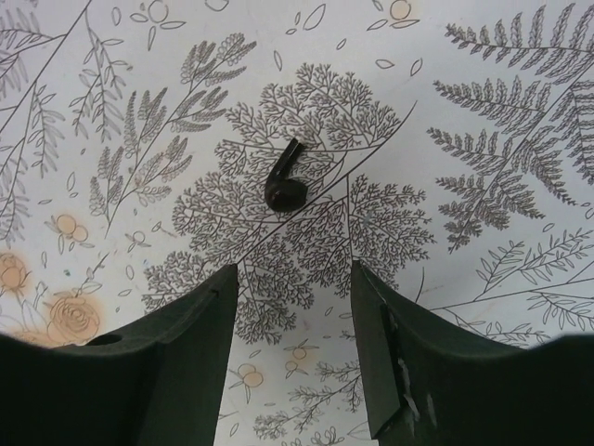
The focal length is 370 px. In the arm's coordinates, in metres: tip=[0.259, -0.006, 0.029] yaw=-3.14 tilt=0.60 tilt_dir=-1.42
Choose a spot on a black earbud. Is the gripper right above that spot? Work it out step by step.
Black earbud: at (285, 195)
Going straight down, the gripper lands at: (299, 256)
Gap right in the picture: about -0.005 m
Gap up in the picture: about 0.030 m
Picture right, in the arm's axes = (cos(yaw), sin(yaw)) = (cos(-3.14), sin(-3.14)) = (-1.000, -0.002)
Picture up, in the arm's axes = (-sin(yaw), cos(yaw)) = (0.002, -1.000)
Move = gap right * picture right + gap up * picture up = -0.005 * (-1.000, -0.002) + 0.030 * (0.002, -1.000) = (0.005, -0.030) m
Goal = tip + move = (0.259, -0.006) + (0.005, -0.030) = (0.264, -0.036) m
Length of the move = sqrt(0.005^2 + (-0.030)^2) = 0.030 m
Lined up (within 0.02 m)? 0.030 >= 0.02, so no
